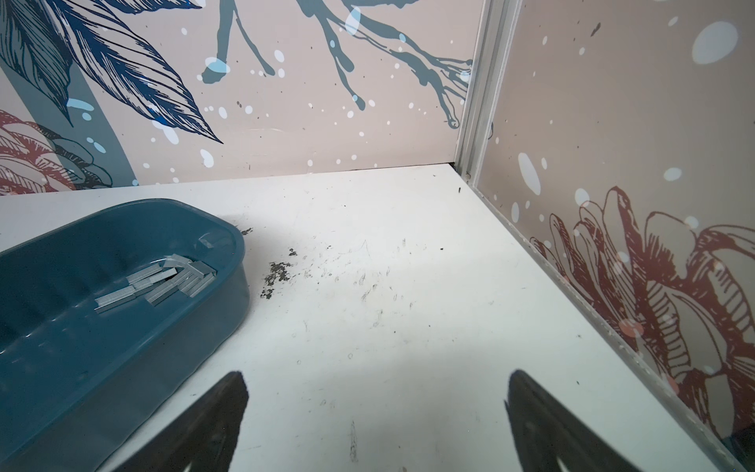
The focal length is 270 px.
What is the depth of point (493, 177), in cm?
45.6
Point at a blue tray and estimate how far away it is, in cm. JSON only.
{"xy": [205, 327], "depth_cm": 18.3}
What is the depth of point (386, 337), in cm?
22.4
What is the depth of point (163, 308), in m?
0.238
